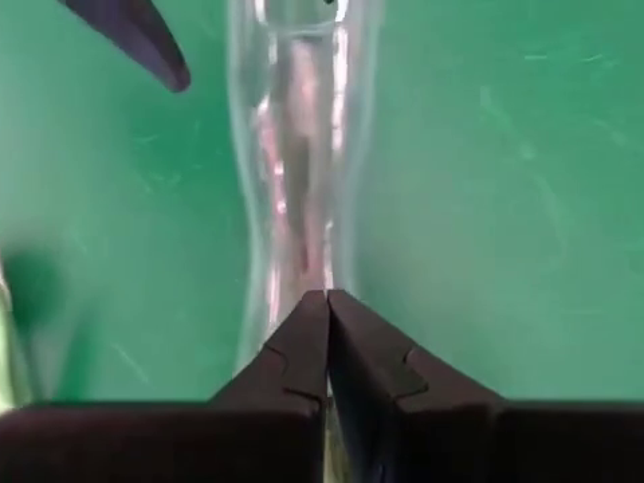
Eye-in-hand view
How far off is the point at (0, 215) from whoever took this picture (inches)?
Estimated at 7.5 in.
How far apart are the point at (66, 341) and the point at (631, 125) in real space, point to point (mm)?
About 250 mm apart.
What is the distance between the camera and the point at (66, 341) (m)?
About 0.181 m.
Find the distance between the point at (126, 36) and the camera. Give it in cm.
10.3 cm.
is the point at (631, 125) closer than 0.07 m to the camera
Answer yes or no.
no
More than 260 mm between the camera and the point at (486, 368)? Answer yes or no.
no
